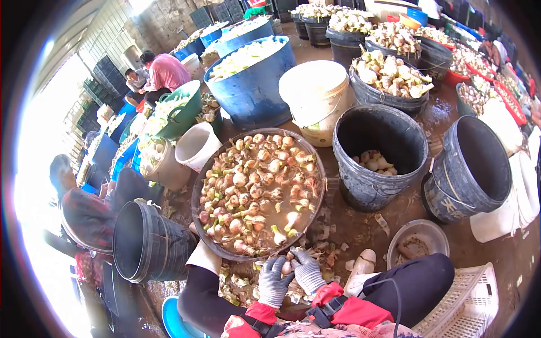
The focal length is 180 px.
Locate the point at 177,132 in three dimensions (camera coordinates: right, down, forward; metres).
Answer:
(-0.722, -0.277, 0.971)

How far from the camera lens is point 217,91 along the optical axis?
2.727 feet

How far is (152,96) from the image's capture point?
127.5 cm

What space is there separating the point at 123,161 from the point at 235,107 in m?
1.527

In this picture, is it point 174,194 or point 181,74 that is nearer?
point 174,194

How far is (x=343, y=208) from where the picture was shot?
75.0 cm

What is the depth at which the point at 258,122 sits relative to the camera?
1.031m

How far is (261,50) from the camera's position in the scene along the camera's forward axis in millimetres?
913

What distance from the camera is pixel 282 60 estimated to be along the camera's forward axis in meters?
0.749

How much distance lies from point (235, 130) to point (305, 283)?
3.679 ft

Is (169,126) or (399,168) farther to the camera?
(169,126)

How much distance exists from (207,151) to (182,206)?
0.457m

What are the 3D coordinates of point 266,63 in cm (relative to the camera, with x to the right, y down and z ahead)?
(-9.5, -52.3, 70.8)

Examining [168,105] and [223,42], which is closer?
[168,105]

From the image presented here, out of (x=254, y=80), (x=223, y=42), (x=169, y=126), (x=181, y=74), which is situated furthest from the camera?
(x=181, y=74)

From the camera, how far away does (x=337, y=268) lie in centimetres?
63.3

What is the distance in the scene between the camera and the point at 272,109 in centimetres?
92.9

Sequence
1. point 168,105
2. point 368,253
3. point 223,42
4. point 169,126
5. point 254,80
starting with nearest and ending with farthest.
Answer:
1. point 368,253
2. point 254,80
3. point 169,126
4. point 168,105
5. point 223,42

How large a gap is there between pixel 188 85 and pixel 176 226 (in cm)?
107.0

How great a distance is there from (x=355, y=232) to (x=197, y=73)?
2.409m

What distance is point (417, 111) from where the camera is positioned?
1.646 feet

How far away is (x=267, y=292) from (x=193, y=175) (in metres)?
0.965

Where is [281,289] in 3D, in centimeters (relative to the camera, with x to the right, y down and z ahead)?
(-1.4, 30.1, 38.4)
